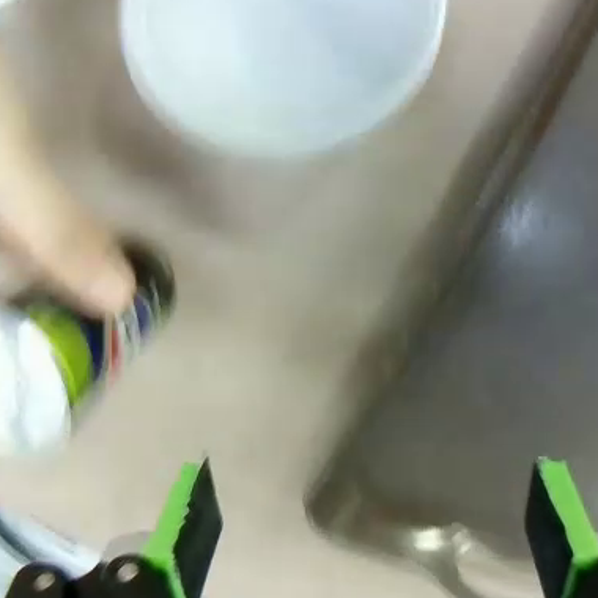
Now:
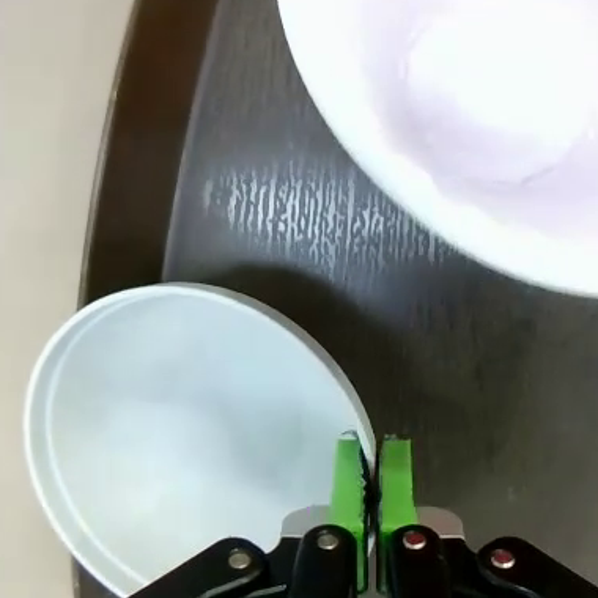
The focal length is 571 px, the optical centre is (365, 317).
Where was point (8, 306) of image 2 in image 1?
[311, 222]
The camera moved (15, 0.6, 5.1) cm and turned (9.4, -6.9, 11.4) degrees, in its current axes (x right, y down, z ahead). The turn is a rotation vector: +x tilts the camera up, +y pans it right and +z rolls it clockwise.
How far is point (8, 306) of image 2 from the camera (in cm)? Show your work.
In image 1: (311, 222)
Lens distortion: too large to triangulate
Estimated depth ≈ 20.5 cm
